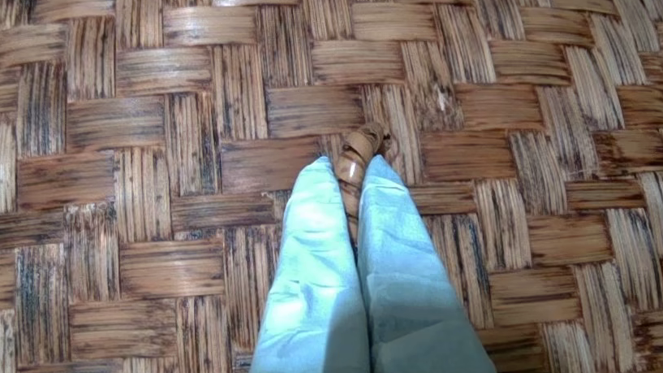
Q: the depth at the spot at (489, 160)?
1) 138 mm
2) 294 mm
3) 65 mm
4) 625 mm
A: 1
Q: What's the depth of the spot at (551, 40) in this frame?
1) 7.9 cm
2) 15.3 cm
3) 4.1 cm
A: 2
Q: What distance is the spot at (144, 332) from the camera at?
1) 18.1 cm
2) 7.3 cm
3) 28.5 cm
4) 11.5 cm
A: 4
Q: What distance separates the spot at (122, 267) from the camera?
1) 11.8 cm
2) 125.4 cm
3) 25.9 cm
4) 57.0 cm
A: 1
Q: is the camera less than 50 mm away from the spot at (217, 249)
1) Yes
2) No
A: 2
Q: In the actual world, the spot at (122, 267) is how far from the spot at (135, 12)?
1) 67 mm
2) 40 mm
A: 1
